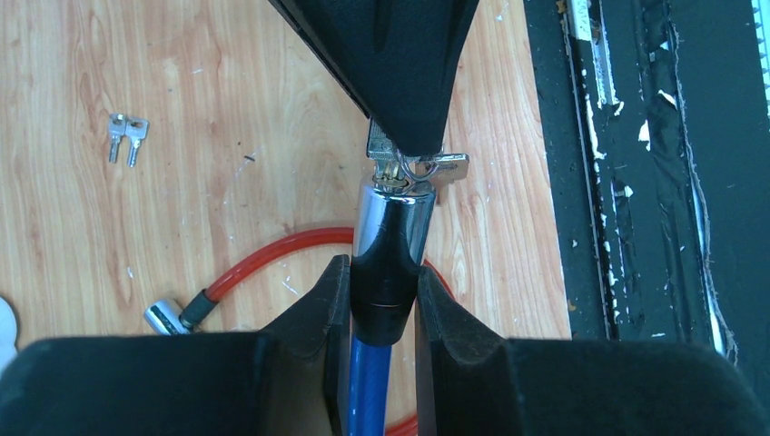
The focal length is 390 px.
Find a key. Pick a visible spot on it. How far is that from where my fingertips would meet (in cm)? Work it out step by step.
Where the fingertips would meet: pixel (389, 270), depth ~ 14.9 cm
Key: pixel (137, 124), depth ~ 33.2 cm
Forward = object depth - fingertip depth = 33.2 - 14.9 = 18.3 cm
Right of the fingertips ~ -21.7 cm
Down from the fingertips ~ -10.2 cm
Distance = sqrt(forward**2 + right**2 + down**2) = sqrt(18.3**2 + (-21.7)**2 + (-10.2)**2) = 30.2 cm
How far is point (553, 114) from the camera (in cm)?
29.4
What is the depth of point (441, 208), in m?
0.299
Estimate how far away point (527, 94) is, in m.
0.292
